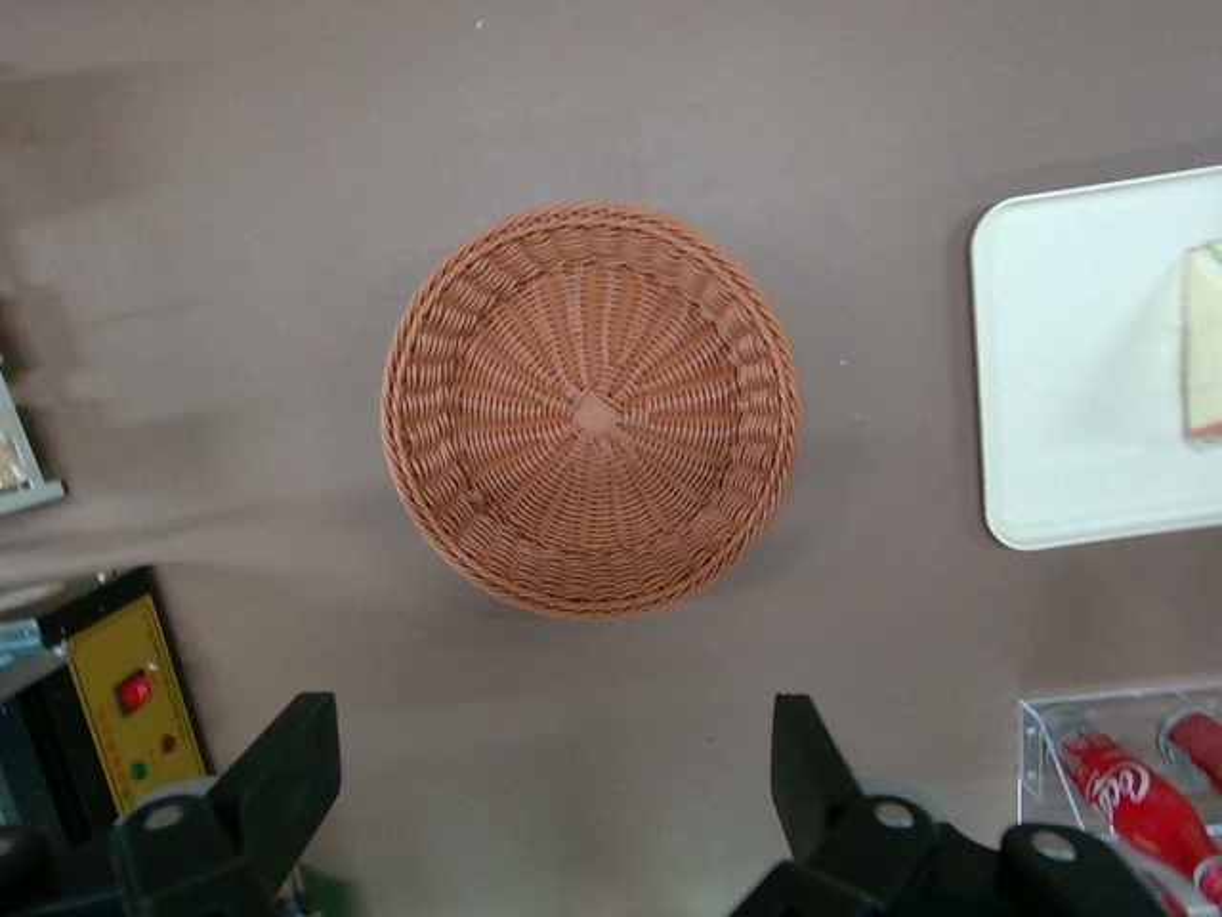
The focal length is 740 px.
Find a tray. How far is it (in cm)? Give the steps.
Pixel: (1089, 457)
Opposite edges: (1094, 187), (1113, 537)
Apparent size = √((1113 - 1094)² + (537 - 187)²) = 351 px
Real size ≈ 26.6 cm
Distance = focal length × real size / apparent size = 740 × 26.6 / 351 = 56.1 cm
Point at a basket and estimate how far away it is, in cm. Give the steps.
Pixel: (592, 381)
Opposite edges: (382, 410), (799, 410)
Apparent size = 799 - 382 = 417 px
Real size ≈ 28.8 cm
Distance = focal length × real size / apparent size = 740 × 28.8 / 417 = 51.1 cm
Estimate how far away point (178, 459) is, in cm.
58.5
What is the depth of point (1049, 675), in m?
0.61
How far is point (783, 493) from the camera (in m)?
0.52
